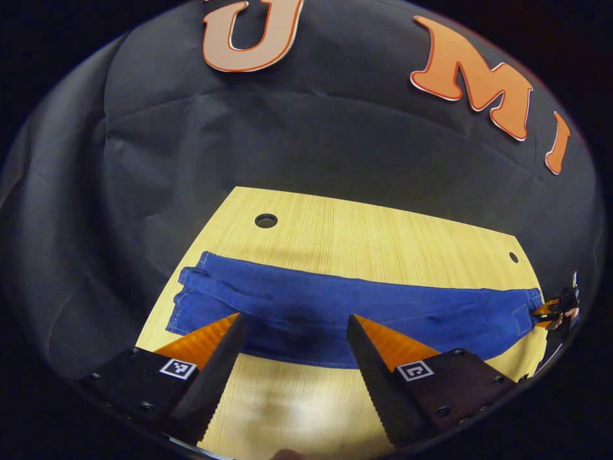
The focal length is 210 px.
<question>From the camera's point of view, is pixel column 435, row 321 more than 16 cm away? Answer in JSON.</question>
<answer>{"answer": true}</answer>
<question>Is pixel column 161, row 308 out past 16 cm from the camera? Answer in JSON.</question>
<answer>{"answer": true}</answer>
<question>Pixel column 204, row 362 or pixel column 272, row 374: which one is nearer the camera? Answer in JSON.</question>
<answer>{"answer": "pixel column 204, row 362"}</answer>
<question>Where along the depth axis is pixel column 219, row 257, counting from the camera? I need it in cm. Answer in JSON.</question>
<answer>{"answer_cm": 36.5}</answer>
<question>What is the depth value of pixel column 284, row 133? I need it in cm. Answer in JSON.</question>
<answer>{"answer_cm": 40.9}</answer>
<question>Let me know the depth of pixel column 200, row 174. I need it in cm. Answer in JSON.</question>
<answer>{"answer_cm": 49.4}</answer>
